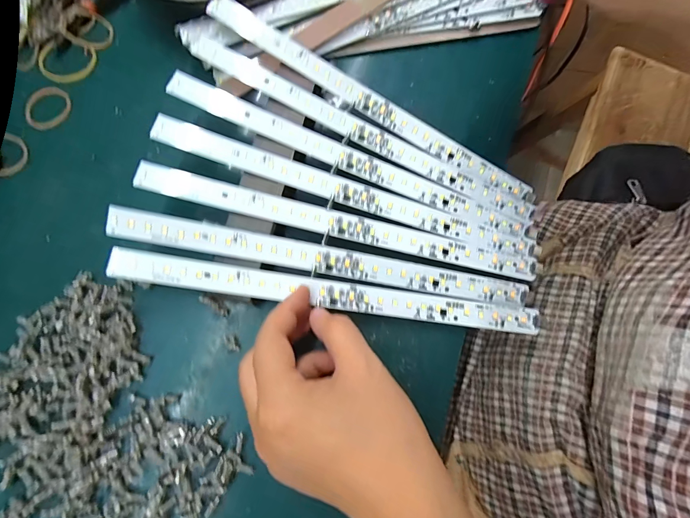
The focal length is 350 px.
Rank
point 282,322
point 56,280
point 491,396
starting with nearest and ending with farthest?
1. point 282,322
2. point 56,280
3. point 491,396

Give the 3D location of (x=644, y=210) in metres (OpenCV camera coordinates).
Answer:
(0.301, -0.049, 0.355)

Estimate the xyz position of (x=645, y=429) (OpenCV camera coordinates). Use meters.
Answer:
(0.140, 0.079, 0.165)

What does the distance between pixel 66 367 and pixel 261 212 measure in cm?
16.2

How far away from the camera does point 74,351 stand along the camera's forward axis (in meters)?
0.235

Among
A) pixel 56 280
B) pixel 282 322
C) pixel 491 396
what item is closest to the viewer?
pixel 282 322

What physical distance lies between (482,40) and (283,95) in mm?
185

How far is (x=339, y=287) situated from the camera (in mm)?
240

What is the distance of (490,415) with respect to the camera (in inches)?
11.03

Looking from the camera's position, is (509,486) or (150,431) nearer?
(150,431)

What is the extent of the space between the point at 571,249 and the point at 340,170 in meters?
0.202

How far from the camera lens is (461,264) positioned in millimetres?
251

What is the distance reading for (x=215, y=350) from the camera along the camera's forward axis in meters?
0.241

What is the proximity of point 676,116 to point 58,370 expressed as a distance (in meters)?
0.824

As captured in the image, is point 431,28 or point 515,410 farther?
point 431,28

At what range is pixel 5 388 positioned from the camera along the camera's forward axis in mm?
225

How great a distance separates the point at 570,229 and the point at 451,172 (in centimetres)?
16.1

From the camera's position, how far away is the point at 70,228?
259mm

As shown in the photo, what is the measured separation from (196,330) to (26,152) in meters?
0.196

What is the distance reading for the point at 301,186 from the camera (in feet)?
0.831

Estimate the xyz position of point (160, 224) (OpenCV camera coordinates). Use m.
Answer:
(-0.118, -0.022, 0.227)

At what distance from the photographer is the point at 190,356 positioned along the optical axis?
0.789ft

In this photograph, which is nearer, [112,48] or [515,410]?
[515,410]
